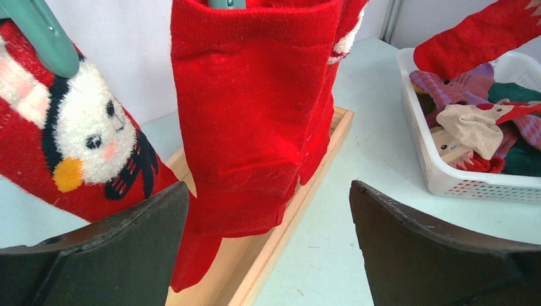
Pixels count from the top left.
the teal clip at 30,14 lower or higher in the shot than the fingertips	higher
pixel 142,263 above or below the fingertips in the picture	below
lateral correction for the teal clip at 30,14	left
